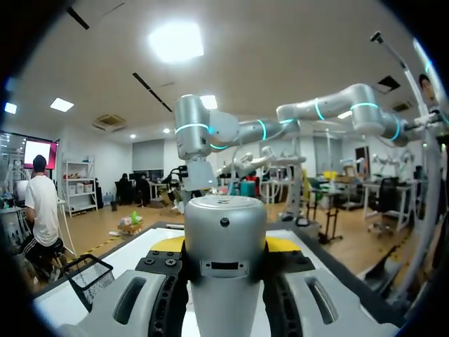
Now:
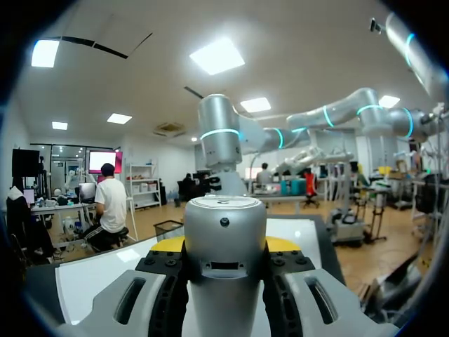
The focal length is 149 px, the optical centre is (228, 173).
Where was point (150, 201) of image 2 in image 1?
[86, 204]
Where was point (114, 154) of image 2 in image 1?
[49, 145]
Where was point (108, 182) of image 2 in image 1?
[38, 180]
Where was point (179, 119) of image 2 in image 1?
[121, 112]
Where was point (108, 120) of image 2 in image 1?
[51, 106]
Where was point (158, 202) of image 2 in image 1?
[95, 205]
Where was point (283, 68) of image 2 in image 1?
[241, 66]
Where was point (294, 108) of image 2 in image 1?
[242, 109]
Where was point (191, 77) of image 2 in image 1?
[143, 62]
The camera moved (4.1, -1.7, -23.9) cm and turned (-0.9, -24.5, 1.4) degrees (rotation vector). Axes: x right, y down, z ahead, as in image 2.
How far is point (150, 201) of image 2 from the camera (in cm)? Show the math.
In image 1: (86, 204)
Lens distortion: too large to triangulate
Depth by eye ~ 461.4 cm
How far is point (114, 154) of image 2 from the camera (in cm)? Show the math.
In image 1: (49, 145)
Lens distortion: too large to triangulate
Depth by eye ~ 185.8 cm
